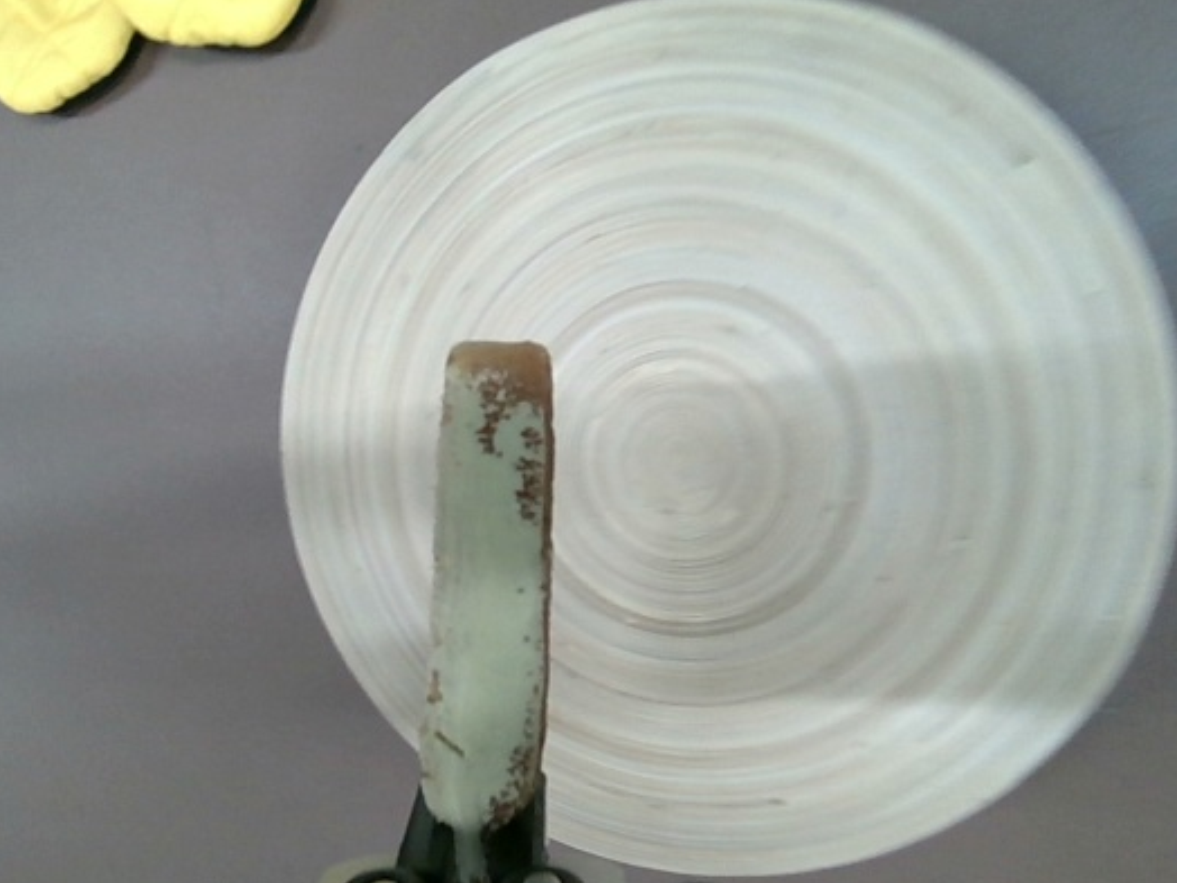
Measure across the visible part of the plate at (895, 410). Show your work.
Actual size ~ 29.6 cm
Edges: (361, 185), (1119, 675)
Size in the image = sqrt((1119 - 361)**2 + (675 - 185)**2) = 903 px
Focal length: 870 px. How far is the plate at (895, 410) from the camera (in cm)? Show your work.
Distance = focal length * actual size / size in the image = 870 * 29.6 / 903 = 28.5 cm
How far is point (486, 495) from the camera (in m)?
0.122
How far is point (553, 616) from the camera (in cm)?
34.4
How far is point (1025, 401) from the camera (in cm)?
27.2
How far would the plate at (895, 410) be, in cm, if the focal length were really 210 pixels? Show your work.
Distance = focal length * actual size / size in the image = 210 * 29.6 / 903 = 6.9 cm
